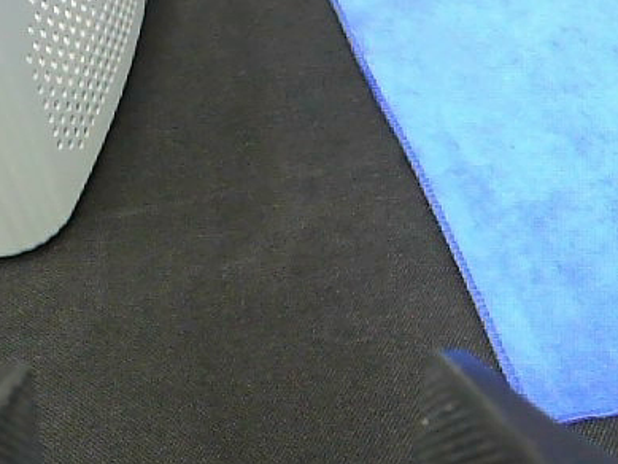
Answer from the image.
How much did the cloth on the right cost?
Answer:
The photo cannot show that.
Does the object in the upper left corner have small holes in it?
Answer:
Yes, it does.
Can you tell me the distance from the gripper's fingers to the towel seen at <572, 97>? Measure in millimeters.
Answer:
~440 millimeters
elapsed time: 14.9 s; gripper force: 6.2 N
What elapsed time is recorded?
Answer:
14.9 s
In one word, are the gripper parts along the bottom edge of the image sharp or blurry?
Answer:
Blurry
